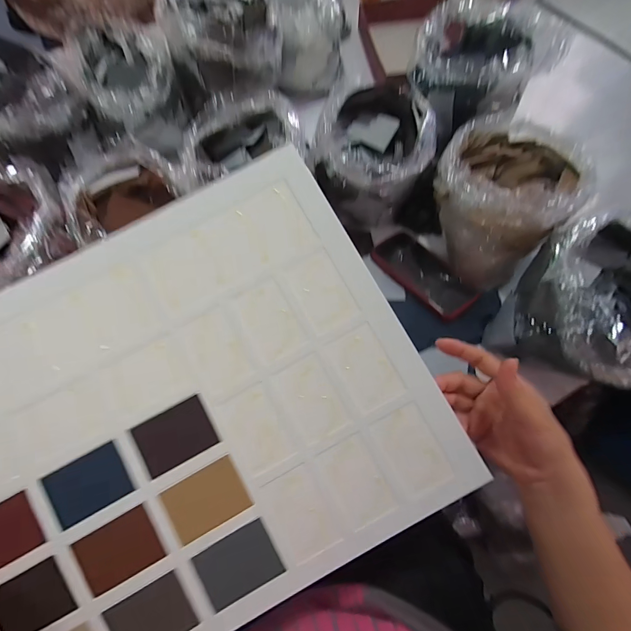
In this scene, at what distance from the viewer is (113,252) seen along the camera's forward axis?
1.033ft

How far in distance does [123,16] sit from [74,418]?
3.689 feet

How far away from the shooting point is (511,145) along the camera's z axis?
20.01 inches

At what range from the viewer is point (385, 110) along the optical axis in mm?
526

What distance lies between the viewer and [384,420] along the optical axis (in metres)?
0.298

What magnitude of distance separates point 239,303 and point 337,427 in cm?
14.4

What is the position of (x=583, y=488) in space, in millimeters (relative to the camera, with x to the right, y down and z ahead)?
(225, 145, 288)

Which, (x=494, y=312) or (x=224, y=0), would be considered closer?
(x=494, y=312)

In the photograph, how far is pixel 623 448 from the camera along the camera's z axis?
103.9cm

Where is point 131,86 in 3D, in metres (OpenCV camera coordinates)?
(-0.299, -0.372, 0.555)

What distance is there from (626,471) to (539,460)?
1.170 m

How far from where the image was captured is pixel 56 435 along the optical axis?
299 millimetres

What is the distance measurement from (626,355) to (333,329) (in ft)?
1.098

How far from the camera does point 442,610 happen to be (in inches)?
16.32

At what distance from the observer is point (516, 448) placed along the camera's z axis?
0.986ft

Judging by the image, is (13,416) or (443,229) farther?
(443,229)

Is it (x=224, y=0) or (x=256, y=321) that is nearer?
(x=256, y=321)

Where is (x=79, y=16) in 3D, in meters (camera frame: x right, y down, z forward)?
(-0.614, -0.777, 0.888)

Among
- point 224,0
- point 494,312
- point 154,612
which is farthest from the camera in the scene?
point 224,0

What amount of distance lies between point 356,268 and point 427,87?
0.479m

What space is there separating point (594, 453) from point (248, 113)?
4.597 ft

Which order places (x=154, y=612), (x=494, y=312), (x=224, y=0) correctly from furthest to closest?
(x=224, y=0)
(x=494, y=312)
(x=154, y=612)

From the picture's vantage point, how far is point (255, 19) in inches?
21.43
